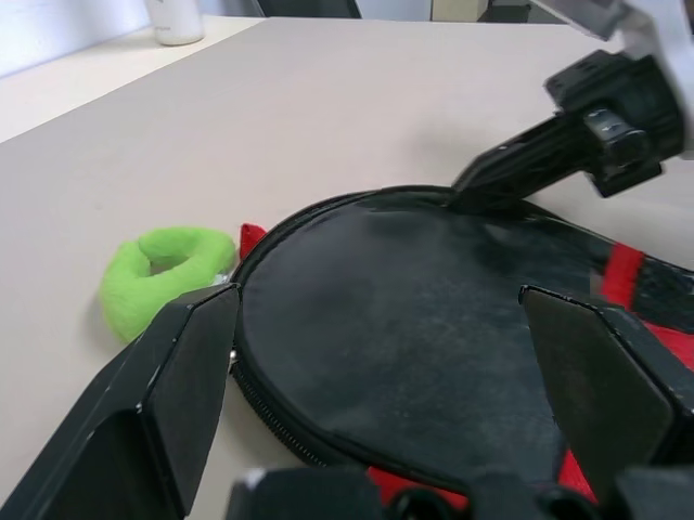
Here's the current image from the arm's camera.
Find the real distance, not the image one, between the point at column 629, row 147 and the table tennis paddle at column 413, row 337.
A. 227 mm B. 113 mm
B
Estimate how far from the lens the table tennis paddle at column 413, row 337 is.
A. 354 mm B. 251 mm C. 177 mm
C
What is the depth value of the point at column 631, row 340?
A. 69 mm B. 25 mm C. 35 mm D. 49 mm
A
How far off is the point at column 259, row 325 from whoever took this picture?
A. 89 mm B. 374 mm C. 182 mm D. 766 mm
C
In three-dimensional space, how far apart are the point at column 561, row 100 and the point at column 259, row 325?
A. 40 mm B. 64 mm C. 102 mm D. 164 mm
D
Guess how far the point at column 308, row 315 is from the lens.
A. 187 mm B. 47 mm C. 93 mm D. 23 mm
A
